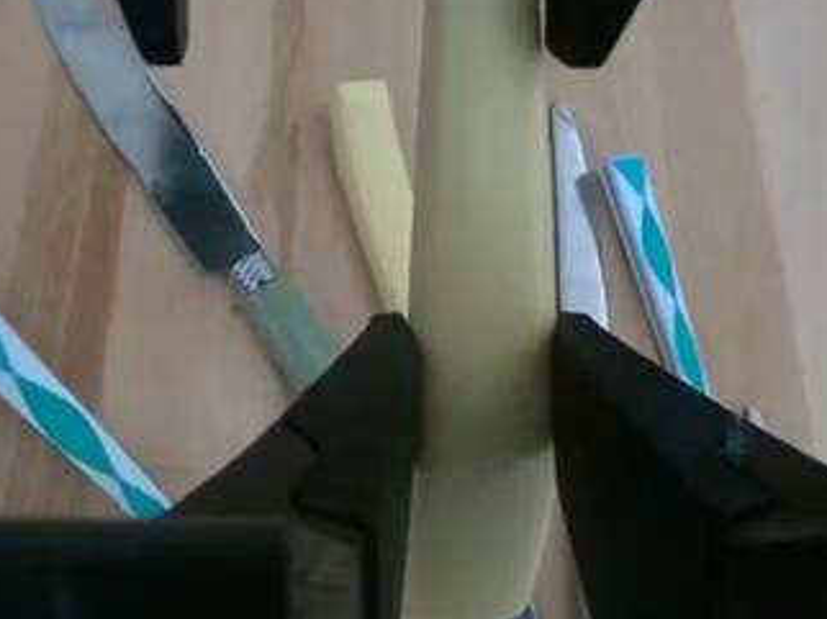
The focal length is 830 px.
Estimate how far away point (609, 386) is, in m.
0.081
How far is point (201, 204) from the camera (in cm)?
22.6
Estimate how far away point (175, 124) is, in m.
0.231
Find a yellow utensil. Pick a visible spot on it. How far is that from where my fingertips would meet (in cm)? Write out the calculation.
Where the fingertips would meet: pixel (474, 345), depth ~ 10.9 cm
Yellow utensil: pixel (481, 124), depth ~ 9.8 cm
Ahead = object depth - fingertip depth = 9.8 - 10.9 = -1.1 cm
Right of the fingertips ~ 0.0 cm
Down from the fingertips ~ -2.8 cm
Total distance = sqrt(ahead**2 + right**2 + down**2) = sqrt((-1.1)**2 + 0.0**2 + (-2.8)**2) = 3.0 cm
